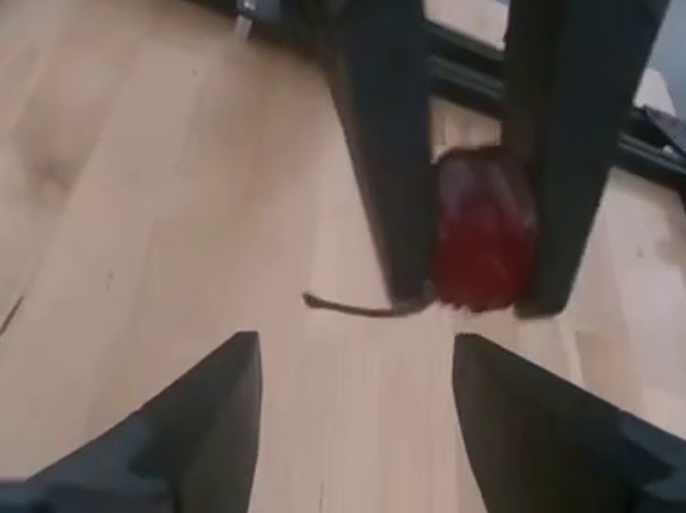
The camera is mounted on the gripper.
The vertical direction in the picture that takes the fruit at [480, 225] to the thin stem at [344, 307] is down.
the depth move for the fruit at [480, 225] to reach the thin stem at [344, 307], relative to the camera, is farther
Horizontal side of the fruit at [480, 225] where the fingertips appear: left
